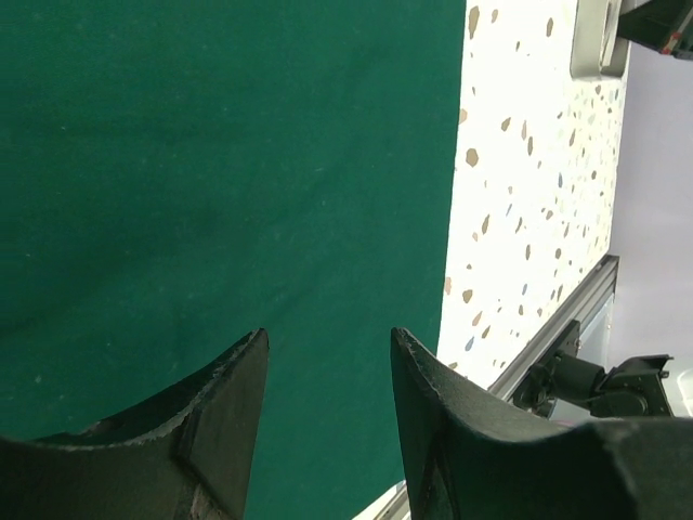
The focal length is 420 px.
Is point (x=390, y=280) more remote from the camera than point (x=336, y=88)? Yes or no? Answer: Yes.
How far is point (x=278, y=232) from where the picture was taken? A rough figure will do. Answer: 9 inches.
Give the depth of point (x=34, y=159) relative to the camera. A rough figure will do. Answer: 6 inches.
Nearer to camera: point (x=367, y=303), or point (x=301, y=320)? Answer: Point (x=301, y=320).
I want to know how far point (x=336, y=88) is from point (x=367, y=303). A rough figure will do. Answer: 6 inches.
Where along the depth axis is point (x=285, y=24), counting from the camera? A rough figure will do. Answer: 8 inches.
